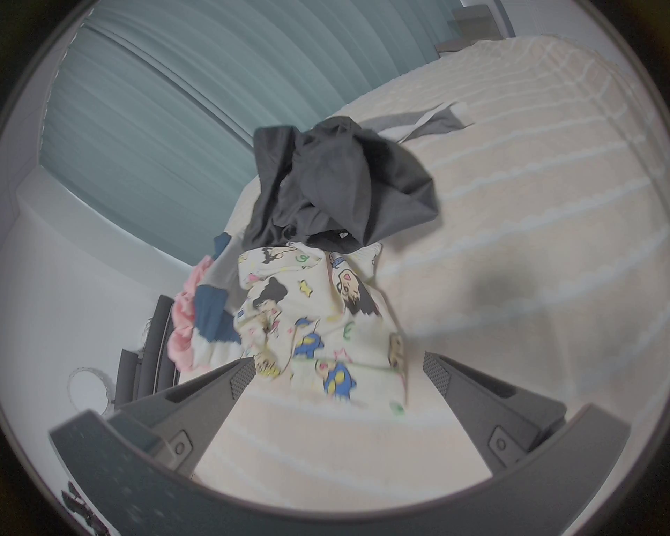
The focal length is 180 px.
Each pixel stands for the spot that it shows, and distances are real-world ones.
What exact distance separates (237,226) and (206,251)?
1425mm

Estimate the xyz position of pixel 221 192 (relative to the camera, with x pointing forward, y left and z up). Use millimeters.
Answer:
(1245, 916, 609)

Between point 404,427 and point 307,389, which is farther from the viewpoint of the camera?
point 307,389

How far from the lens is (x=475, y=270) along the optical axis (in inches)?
5.79

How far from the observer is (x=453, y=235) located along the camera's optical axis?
175mm

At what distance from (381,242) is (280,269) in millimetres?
135

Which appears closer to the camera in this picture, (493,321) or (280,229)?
(493,321)

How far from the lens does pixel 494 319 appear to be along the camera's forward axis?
0.391ft

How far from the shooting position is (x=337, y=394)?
0.172 m

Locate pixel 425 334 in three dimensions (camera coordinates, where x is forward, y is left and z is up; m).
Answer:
(0.151, -0.084, -0.062)

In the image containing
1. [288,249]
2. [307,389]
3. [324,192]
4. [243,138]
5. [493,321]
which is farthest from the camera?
[243,138]

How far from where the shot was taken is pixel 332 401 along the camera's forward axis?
0.560 feet

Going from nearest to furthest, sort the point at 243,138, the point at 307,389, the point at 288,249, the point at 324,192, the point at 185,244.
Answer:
the point at 324,192 < the point at 307,389 < the point at 288,249 < the point at 243,138 < the point at 185,244

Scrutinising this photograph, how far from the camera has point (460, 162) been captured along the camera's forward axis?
0.206 meters

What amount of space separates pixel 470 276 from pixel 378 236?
9.8 centimetres

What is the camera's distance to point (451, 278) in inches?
6.28

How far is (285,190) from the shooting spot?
0.772 ft

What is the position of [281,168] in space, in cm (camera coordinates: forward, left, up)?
(26.0, 8.5, 16.0)

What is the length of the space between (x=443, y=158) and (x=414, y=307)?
0.235 metres

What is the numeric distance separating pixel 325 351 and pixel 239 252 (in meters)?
0.296

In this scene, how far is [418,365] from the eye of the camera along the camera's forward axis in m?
0.142

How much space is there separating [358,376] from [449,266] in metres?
0.146
